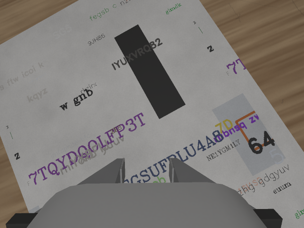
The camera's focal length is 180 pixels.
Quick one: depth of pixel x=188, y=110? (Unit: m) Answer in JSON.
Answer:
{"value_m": 0.142}
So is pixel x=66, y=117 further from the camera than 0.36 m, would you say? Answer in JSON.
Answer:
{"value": false}
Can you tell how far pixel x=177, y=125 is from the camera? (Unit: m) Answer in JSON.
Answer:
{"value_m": 0.141}
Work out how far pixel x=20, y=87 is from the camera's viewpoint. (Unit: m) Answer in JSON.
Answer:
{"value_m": 0.159}
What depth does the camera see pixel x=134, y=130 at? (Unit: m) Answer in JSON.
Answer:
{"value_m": 0.144}
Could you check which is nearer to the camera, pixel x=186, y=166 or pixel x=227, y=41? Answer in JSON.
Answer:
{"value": "pixel x=186, y=166"}
